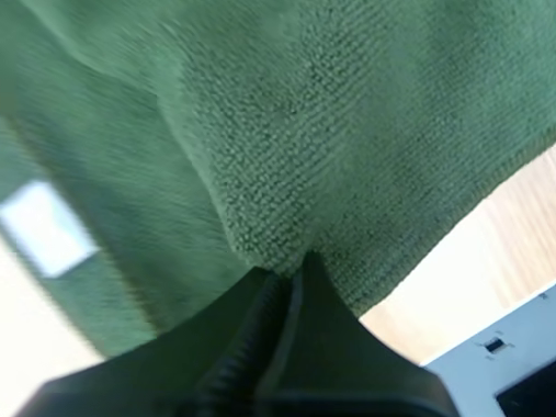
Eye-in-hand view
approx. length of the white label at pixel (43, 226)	37 mm
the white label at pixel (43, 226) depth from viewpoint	172 mm
